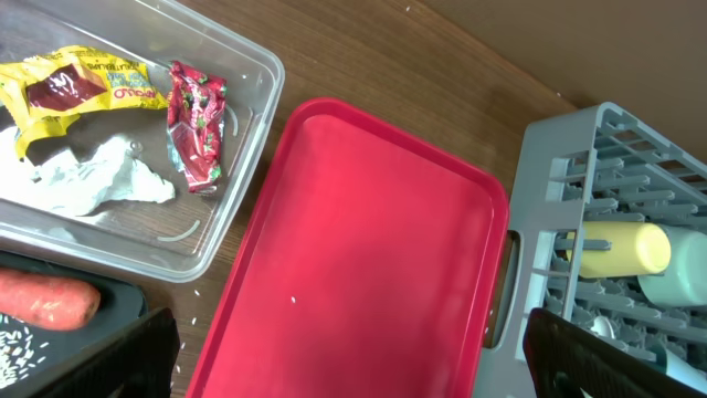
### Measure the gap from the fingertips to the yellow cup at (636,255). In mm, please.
Looks like 436 mm.

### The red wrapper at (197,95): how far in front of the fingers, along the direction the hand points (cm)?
26.7 cm.

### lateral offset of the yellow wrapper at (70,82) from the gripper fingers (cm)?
Close to 21.3 cm to the left.

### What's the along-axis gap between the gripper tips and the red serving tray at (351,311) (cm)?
21.9 cm.

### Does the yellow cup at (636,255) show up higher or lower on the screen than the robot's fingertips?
In the picture, the yellow cup at (636,255) appears higher than the robot's fingertips.

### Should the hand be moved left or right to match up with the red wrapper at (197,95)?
Going by the photo, left.

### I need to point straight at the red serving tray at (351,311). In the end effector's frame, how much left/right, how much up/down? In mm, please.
Move 2 mm to the left and 201 mm down.

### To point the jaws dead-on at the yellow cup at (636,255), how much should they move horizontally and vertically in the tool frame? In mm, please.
The alignment correction needed for the yellow cup at (636,255) in the end effector's frame is 315 mm to the right and 157 mm down.

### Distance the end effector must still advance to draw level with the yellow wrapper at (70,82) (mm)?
About 208 mm along the axis.

